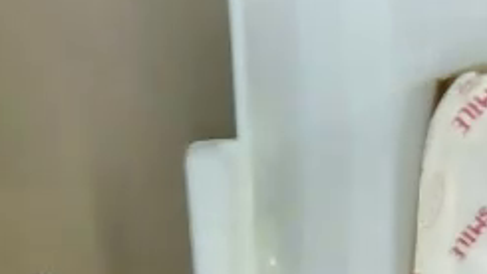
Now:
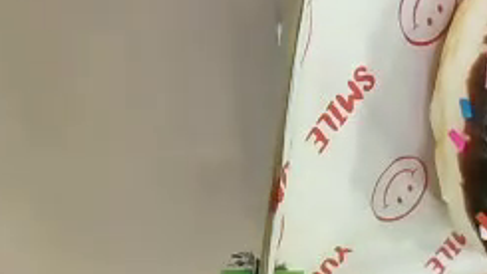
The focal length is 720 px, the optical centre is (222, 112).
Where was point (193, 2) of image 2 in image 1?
[25, 97]
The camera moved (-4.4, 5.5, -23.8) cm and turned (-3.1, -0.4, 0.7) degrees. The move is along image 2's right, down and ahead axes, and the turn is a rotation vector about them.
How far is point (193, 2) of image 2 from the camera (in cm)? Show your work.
Same point in image 1: (25, 97)
Lens distortion: too large to triangulate
Estimated depth ≈ 46.7 cm
